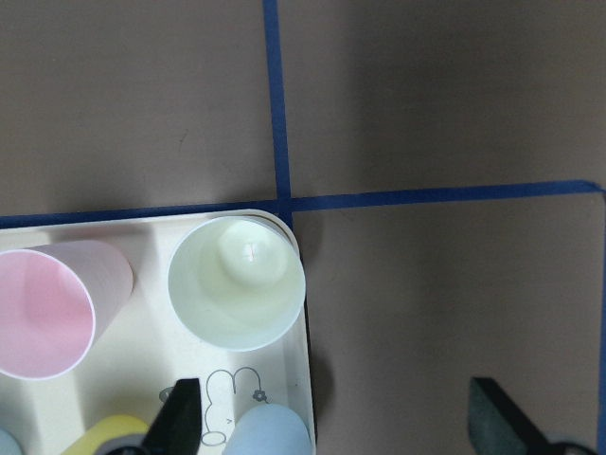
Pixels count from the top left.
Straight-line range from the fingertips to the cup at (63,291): 234 millimeters.
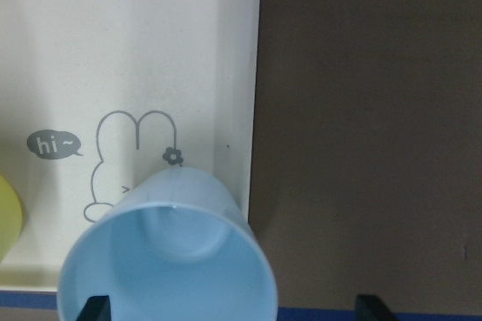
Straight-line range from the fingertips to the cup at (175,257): 70 millimeters.
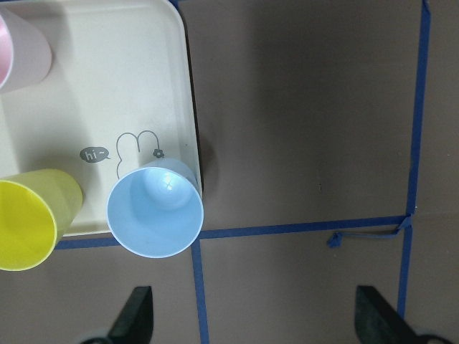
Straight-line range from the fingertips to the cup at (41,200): 186 millimeters.
